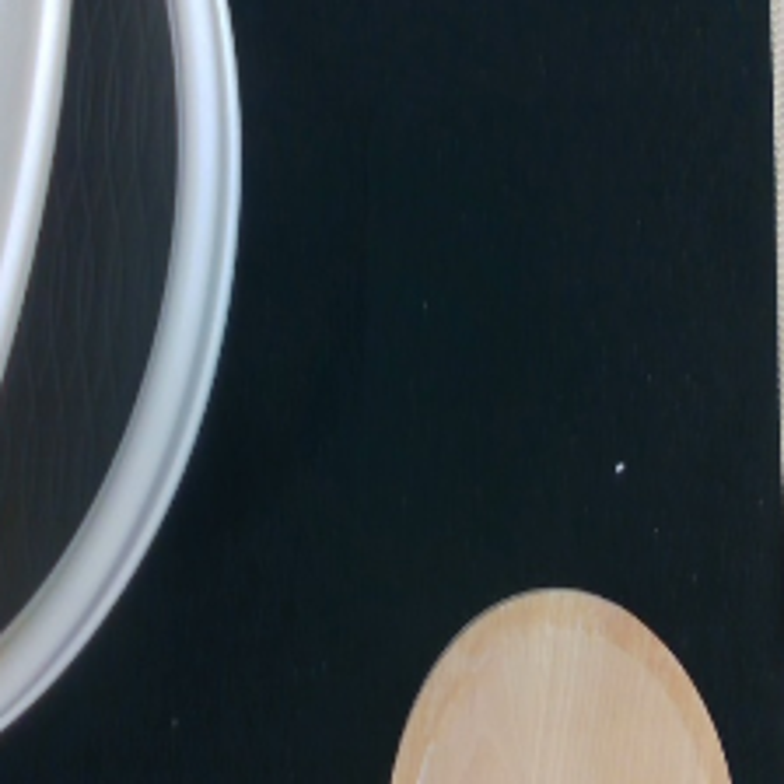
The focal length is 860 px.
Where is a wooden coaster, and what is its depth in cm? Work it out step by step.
Location: (561, 701)
Edge pixels: (421, 686), (694, 686)
Size in the image = 694 - 421 = 273 px
True size: about 9.8 cm
Depth = focal length * true size / size in the image = 860 * 9.8 / 273 = 30.9 cm
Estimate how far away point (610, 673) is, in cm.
31.0
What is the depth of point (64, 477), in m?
0.313
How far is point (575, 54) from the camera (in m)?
0.319
